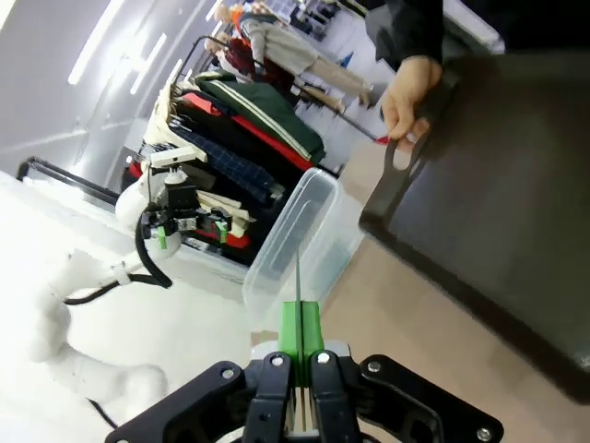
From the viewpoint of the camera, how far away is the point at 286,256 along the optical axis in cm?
74.0

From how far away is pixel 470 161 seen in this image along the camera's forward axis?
14.08 inches

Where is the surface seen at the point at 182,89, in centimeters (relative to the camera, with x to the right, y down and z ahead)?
(-60.4, -74.5, 160.8)

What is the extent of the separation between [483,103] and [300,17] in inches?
276.75

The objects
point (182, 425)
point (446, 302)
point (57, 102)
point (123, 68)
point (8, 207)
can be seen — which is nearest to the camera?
point (182, 425)

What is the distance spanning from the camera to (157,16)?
3.616m

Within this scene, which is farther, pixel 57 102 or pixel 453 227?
pixel 57 102

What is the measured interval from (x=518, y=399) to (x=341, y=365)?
279mm

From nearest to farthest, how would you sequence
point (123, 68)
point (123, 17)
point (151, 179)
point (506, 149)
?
point (506, 149) < point (151, 179) < point (123, 17) < point (123, 68)

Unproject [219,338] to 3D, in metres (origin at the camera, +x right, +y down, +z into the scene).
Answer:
(-0.453, 0.651, 1.881)

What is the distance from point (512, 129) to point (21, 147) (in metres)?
3.102

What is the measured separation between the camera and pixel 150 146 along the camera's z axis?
1683 millimetres

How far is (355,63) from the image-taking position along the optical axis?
371.6cm

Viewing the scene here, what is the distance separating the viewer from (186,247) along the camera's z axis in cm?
218.1

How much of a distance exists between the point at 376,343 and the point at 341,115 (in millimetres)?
3212

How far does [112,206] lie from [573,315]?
2.371 metres

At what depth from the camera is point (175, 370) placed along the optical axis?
178.5cm

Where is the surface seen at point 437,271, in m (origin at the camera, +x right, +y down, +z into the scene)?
(0.156, 0.048, 0.345)

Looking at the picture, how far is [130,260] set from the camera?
0.698m

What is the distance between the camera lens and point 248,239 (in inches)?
80.36

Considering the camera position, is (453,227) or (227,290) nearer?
(453,227)

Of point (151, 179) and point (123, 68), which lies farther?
point (123, 68)

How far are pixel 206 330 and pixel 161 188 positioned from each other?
1460 mm
